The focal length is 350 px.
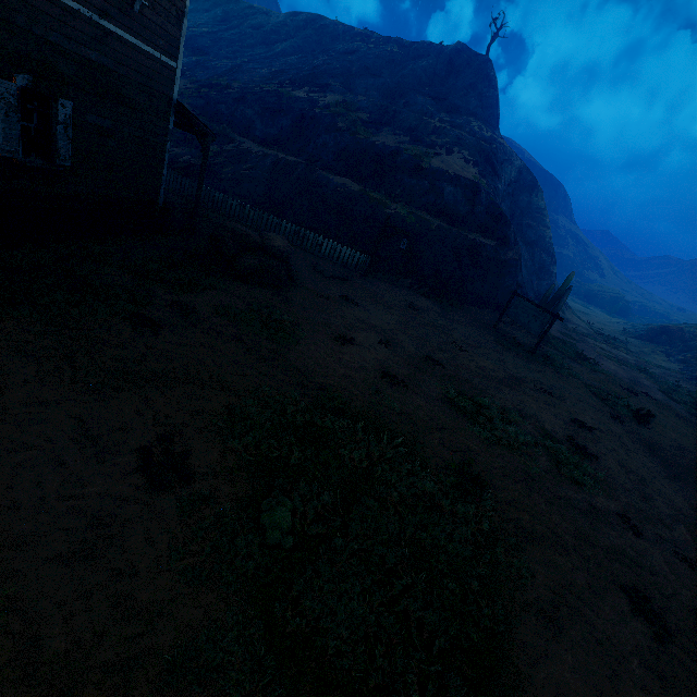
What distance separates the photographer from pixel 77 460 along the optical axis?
419cm

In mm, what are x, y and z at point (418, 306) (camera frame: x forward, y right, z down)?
(16422, 3310, -1976)

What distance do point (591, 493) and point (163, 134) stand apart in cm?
1503

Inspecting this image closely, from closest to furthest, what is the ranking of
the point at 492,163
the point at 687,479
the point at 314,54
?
the point at 687,479 → the point at 492,163 → the point at 314,54

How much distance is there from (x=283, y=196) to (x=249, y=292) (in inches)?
487

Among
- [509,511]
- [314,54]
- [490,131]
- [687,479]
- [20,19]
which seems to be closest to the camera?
[509,511]

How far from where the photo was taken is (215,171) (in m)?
21.1

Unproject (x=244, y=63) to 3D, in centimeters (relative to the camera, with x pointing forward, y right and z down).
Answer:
(3728, -1113, -3047)

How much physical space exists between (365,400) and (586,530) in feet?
15.7

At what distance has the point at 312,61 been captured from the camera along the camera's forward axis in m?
37.4

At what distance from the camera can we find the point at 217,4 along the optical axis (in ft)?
171

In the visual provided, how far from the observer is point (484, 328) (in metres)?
18.0

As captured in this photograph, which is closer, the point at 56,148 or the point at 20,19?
the point at 20,19

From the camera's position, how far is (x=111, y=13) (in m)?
7.95

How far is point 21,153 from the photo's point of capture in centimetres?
740

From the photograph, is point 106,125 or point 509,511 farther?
point 106,125

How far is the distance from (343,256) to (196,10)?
59594mm

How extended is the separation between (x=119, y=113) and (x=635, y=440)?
18.3 metres

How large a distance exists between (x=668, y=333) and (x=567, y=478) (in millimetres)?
42065

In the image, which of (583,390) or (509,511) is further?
(583,390)

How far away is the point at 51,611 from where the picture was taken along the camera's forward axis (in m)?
2.96

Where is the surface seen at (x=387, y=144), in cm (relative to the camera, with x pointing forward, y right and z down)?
(2508, 278, -1469)

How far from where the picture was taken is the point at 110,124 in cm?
902
